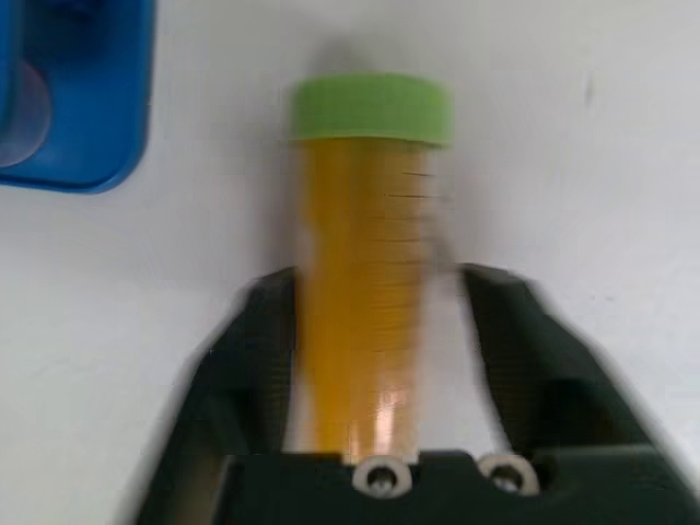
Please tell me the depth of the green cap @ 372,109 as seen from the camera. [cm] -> 8.8 cm
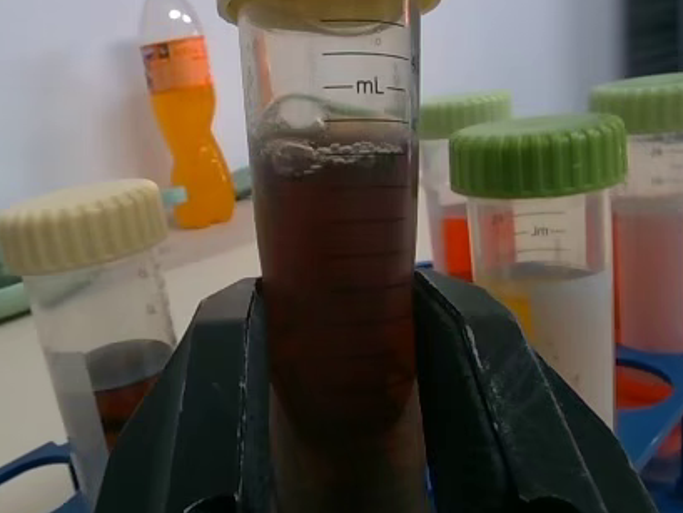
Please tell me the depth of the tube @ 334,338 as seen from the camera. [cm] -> 9.1 cm
